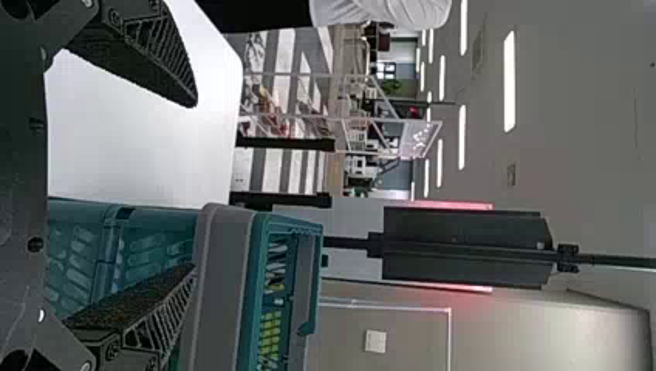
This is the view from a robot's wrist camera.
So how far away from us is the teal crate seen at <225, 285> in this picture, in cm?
26.9 cm.
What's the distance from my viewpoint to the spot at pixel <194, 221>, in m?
0.283 m.
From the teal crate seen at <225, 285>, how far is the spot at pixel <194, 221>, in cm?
6.0 cm.
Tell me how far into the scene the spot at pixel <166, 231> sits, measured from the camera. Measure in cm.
28.8 cm.
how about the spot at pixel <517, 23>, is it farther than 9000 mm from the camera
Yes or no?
No.
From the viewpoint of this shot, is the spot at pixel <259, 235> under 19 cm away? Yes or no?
No.
